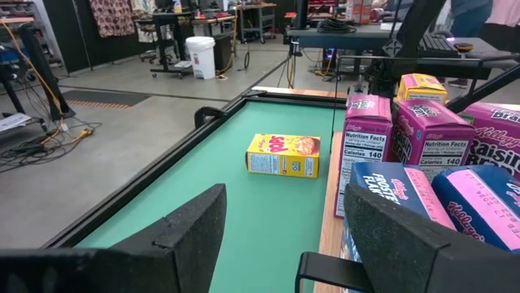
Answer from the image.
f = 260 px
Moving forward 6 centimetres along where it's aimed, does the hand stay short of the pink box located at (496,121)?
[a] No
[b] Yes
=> [b] Yes
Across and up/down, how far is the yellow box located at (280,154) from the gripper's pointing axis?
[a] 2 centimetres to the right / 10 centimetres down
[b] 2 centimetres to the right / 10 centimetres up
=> [a] 2 centimetres to the right / 10 centimetres down
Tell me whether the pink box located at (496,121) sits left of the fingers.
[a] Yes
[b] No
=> [b] No
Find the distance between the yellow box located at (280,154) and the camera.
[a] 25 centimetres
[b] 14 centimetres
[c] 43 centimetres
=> [c] 43 centimetres
